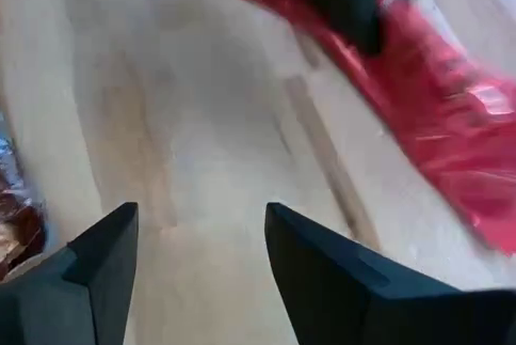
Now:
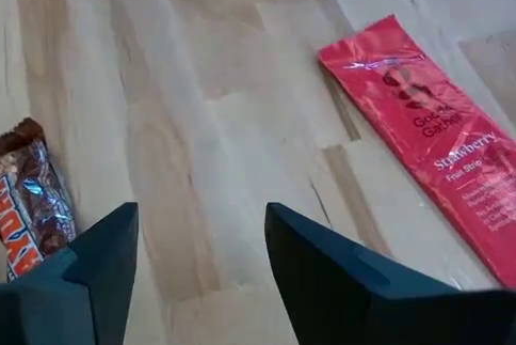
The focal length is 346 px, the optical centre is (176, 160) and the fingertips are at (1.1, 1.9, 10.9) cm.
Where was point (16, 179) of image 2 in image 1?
out of view
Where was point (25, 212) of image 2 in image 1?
out of view
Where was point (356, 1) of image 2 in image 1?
out of view
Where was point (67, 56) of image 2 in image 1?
out of view
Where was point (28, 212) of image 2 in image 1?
out of view
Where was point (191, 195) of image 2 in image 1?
[145, 130]
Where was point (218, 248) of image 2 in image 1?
[174, 184]
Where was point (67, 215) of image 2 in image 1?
[6, 149]
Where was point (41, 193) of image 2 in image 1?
out of view
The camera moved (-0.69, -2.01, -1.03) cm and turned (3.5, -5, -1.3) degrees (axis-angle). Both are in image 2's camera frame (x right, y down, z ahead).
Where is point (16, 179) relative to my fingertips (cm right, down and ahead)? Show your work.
In image 1: out of view, so can't triangulate
Depth by eye ≈ 14.5 cm
Right of the camera = (x - centre x) * depth / focal length = (16 - 176) * 14.5 / 346 = -6.7 cm
Down from the camera = (y - centre y) * depth / focal length = (179 - 160) * 14.5 / 346 = 0.8 cm
Offset = (right, down, depth) - fingertips = (-6.7, 0.8, 14.5) - (1.1, 1.9, 10.9) = (-7.8, -1.1, 3.6) cm
Would closing now pinch that exact spot? no
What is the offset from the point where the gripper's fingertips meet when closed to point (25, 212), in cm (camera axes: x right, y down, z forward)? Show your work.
In image 1: out of view, so can't triangulate
Depth by eye ≈ 13.8 cm
Right of the camera = (x - centre x) * depth / focal length = (25 - 176) * 13.8 / 346 = -6.0 cm
Down from the camera = (y - centre y) * depth / focal length = (212 - 160) * 13.8 / 346 = 2.1 cm
Offset = (right, down, depth) - fingertips = (-6.0, 2.1, 13.8) - (1.1, 1.9, 10.9) = (-7.1, 0.2, 2.9) cm
Would closing now pinch that exact spot? no
